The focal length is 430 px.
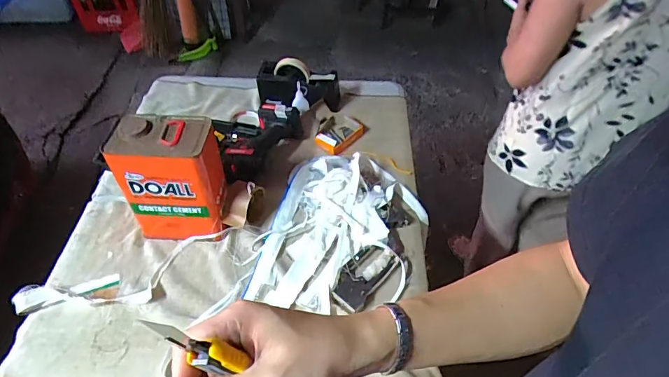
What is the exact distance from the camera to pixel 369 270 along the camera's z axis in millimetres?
780

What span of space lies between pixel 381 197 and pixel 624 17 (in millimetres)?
546

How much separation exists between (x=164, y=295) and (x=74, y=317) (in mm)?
144

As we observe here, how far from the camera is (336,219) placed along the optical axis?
843 mm

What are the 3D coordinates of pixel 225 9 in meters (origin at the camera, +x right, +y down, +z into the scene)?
(-0.658, -1.081, 2.602)

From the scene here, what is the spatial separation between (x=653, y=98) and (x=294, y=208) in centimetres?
75.8

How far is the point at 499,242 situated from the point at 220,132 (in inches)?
36.31

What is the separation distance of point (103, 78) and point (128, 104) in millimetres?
201

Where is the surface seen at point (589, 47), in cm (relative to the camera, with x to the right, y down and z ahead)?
(48.8, -27.0, 82.4)

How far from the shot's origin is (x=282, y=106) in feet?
3.319

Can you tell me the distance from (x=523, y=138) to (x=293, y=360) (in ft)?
2.878

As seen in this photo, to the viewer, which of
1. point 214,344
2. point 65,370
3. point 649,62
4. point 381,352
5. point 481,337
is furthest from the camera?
point 649,62

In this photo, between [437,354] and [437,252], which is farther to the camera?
[437,252]

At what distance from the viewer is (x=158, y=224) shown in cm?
81.7

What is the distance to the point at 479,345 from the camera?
34.8 cm

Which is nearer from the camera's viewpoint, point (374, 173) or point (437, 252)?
point (374, 173)

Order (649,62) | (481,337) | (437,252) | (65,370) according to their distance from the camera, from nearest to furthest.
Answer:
1. (481,337)
2. (65,370)
3. (649,62)
4. (437,252)

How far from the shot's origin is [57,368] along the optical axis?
0.691m

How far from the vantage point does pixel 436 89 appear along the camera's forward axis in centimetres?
257.7

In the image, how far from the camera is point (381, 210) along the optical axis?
86.6cm

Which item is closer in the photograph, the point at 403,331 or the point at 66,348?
the point at 403,331

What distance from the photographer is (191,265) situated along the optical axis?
814 mm

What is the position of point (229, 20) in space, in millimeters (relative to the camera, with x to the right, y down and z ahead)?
(-649, -1040, 2671)
